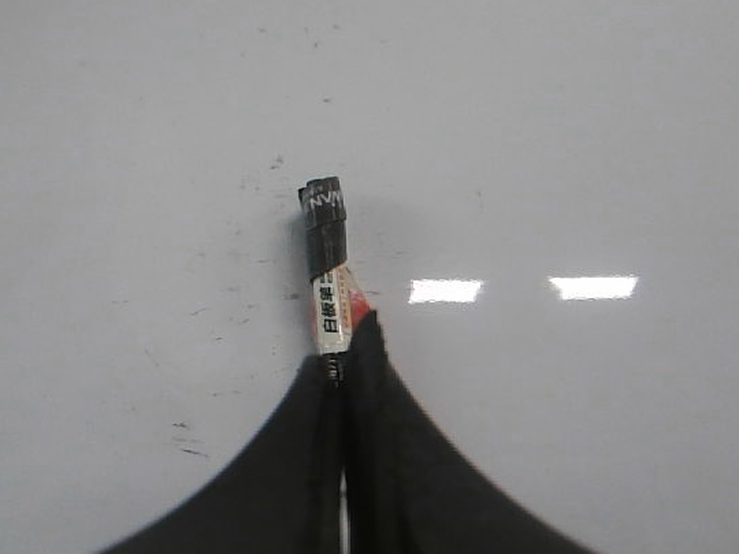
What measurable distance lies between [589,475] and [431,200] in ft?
0.492

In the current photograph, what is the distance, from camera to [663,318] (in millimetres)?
332

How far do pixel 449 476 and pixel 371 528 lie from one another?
0.012 meters

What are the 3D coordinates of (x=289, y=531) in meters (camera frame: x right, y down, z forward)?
(-0.008, 0.025, 0.067)

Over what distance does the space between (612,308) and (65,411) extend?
10.60 inches

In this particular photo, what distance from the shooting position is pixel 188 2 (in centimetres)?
34.3

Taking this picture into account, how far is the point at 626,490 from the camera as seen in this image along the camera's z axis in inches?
12.77

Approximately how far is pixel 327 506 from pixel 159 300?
0.892ft

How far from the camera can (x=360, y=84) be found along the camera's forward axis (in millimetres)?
340

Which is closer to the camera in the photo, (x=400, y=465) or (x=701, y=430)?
(x=400, y=465)

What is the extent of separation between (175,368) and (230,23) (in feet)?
0.584

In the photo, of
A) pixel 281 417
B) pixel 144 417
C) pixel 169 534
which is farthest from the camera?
pixel 144 417

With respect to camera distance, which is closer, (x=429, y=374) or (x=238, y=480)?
(x=238, y=480)

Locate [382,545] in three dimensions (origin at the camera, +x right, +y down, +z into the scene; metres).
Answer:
(0.001, 0.030, 0.077)

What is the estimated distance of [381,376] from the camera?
106mm

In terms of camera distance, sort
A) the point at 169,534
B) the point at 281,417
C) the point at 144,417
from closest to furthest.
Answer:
the point at 169,534
the point at 281,417
the point at 144,417

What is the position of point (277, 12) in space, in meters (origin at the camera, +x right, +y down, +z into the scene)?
(-0.048, -0.137, 0.343)

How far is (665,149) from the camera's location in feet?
1.116

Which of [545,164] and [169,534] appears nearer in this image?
[169,534]

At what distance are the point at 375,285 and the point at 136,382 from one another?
4.94 inches

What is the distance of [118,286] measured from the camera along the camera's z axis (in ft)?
1.081

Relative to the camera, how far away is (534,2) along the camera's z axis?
0.345 m

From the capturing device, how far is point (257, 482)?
7.9 centimetres
